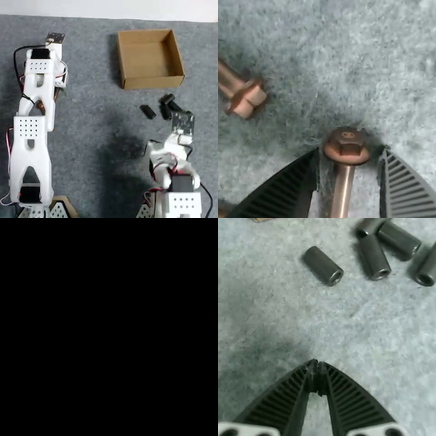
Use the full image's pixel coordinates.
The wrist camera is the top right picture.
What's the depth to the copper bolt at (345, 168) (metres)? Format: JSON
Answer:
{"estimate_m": 0.108}
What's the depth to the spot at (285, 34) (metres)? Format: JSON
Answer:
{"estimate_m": 0.098}
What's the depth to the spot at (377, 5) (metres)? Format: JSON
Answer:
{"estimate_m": 0.093}
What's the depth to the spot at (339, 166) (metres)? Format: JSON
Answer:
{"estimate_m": 0.108}
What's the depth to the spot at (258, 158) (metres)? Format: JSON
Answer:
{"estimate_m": 0.115}
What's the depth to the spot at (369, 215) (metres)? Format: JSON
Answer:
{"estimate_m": 0.121}
